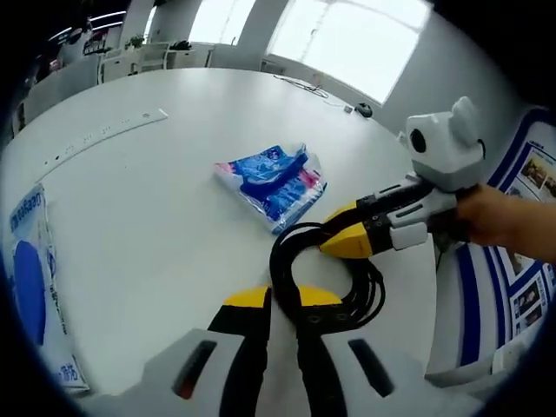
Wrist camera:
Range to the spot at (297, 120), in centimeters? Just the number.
45.4
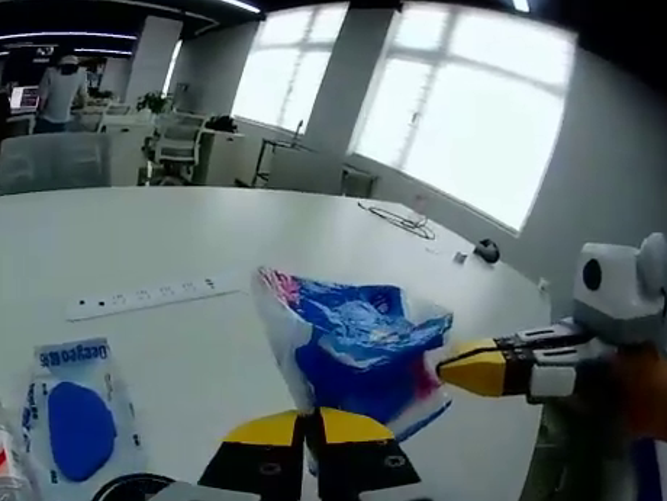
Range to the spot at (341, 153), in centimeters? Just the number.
291.0
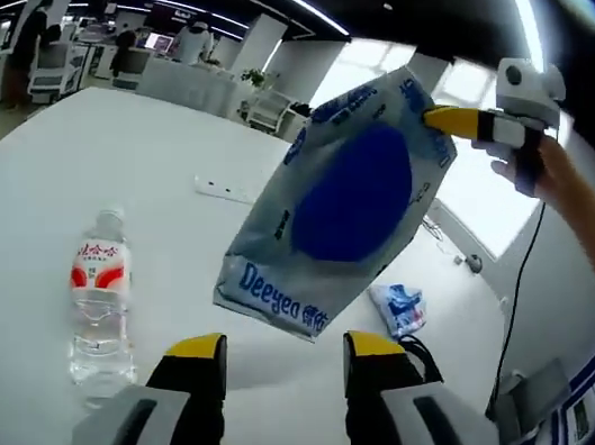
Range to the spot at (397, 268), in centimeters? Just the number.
54.3
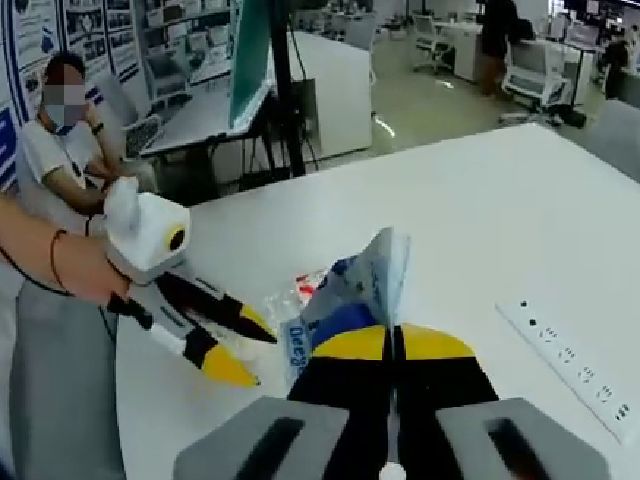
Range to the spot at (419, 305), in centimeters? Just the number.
40.4
